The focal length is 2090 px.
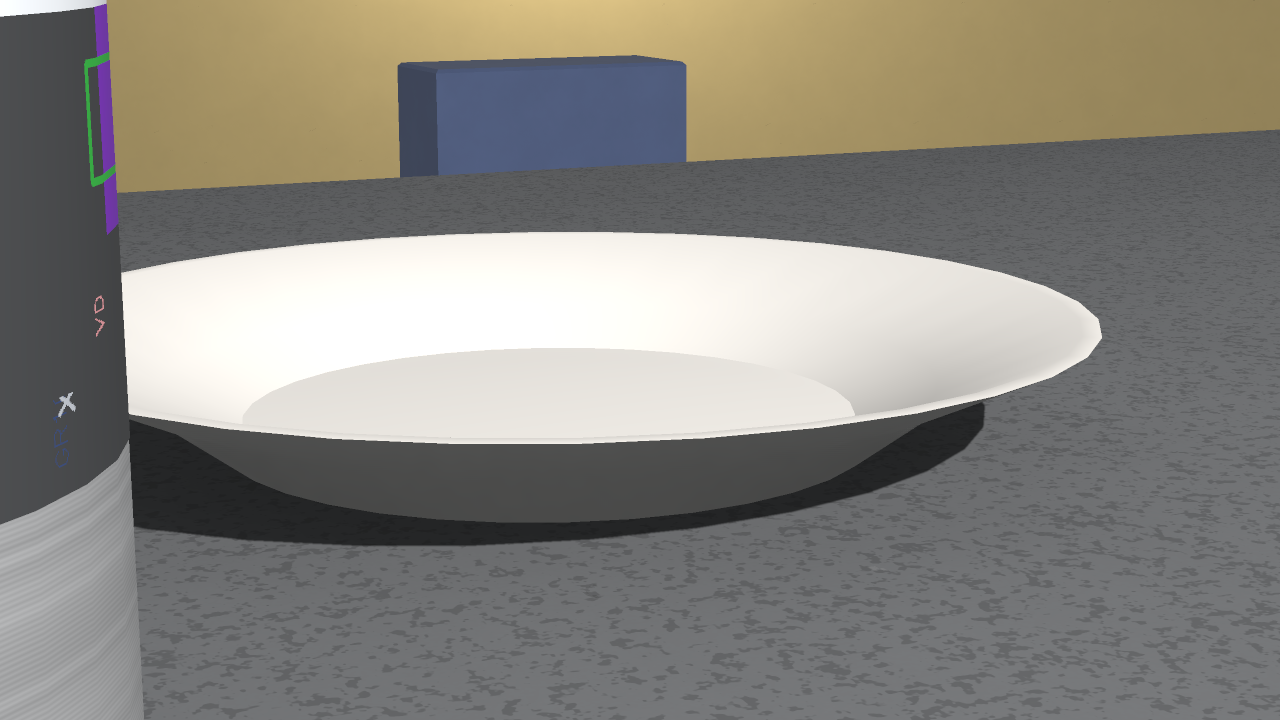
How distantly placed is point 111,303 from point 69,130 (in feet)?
0.056

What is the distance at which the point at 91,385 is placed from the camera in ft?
0.544

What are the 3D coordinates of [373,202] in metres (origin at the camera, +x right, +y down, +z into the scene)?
(-0.080, -0.048, 0.631)

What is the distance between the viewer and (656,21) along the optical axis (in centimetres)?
341.7

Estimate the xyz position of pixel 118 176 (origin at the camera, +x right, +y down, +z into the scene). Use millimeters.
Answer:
(-844, -297, 3381)

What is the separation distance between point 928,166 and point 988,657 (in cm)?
49.2

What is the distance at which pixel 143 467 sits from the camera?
326 millimetres

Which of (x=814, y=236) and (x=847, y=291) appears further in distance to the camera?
(x=814, y=236)

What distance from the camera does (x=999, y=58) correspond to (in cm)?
348.7

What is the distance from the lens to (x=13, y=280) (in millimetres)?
153

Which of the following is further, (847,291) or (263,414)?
(847,291)

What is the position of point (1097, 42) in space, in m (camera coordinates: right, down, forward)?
(0.766, -0.531, 3.499)

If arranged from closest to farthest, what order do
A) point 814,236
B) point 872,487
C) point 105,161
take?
point 105,161, point 872,487, point 814,236

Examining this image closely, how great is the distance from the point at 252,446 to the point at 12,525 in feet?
0.407

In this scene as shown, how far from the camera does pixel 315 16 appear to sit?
11.025 feet

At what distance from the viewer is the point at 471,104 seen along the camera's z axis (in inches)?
89.48

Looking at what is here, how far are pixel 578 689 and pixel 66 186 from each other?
9.5cm

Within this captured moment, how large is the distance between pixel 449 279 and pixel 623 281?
34mm

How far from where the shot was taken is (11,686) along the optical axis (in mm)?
157

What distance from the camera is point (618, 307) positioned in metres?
0.406

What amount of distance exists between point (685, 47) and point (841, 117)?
0.942 feet

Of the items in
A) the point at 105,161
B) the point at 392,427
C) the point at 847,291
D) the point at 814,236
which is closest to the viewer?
the point at 105,161
